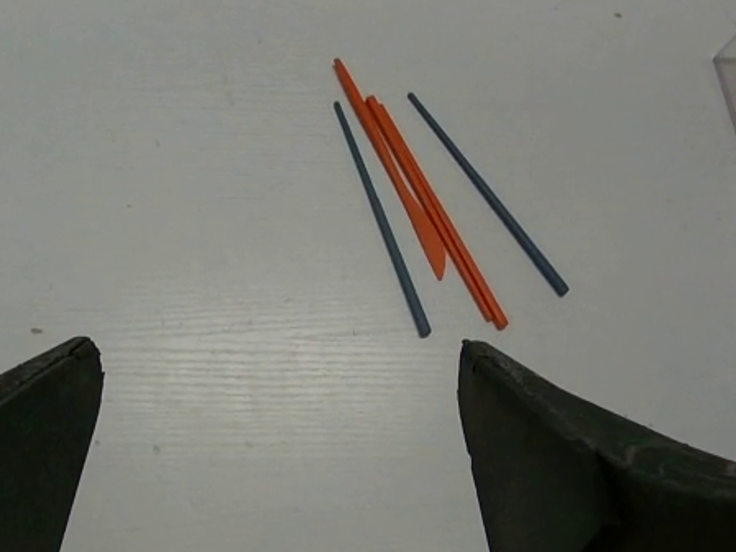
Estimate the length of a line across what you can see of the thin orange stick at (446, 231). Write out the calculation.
Physical size ≈ 19.6 cm
Endpoints: (369, 97), (502, 329)
Size in pixels = √((502 - 369)² + (329 - 97)²) = 267 px
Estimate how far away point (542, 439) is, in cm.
9.6
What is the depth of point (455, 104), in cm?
49.4
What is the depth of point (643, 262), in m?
0.460
